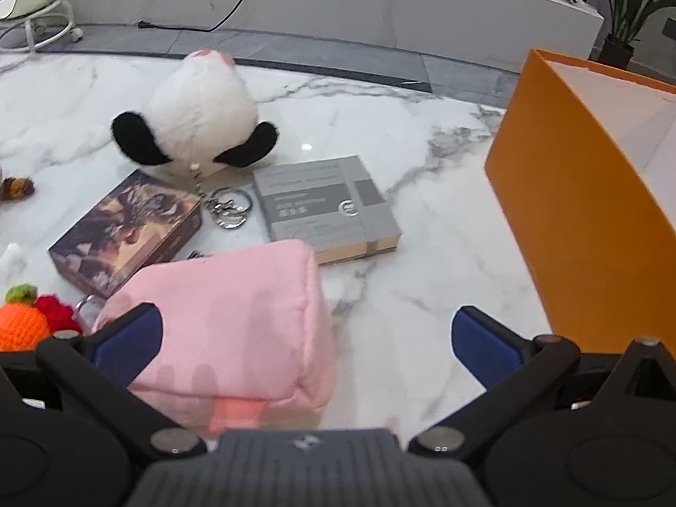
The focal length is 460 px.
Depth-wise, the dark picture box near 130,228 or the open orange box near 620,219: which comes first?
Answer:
The open orange box is nearer the lens.
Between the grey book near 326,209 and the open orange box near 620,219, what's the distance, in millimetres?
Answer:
182 millimetres
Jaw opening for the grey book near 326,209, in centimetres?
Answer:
About 8.4 centimetres, judging by the image.
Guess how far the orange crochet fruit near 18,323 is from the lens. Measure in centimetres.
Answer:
Close to 18.8 centimetres.
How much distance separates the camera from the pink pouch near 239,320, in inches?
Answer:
It's about 7.6 inches away.
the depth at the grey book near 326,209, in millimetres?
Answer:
It's about 296 millimetres away.
